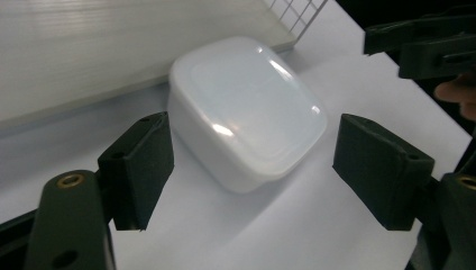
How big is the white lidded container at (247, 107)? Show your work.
True size ≈ 12.2 cm
Edges: (191, 52), (292, 169)
Size in the image = √((292 - 191)² + (169 - 52)²) = 155 px
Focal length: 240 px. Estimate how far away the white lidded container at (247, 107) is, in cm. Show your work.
Distance = focal length × true size / size in the image = 240 × 12.2 / 155 = 18.9 cm
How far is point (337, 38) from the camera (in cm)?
44.4
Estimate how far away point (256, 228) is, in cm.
21.5
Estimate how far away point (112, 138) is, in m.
0.205
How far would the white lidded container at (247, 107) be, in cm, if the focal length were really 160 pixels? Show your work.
Distance = focal length × true size / size in the image = 160 × 12.2 / 155 = 12.6 cm
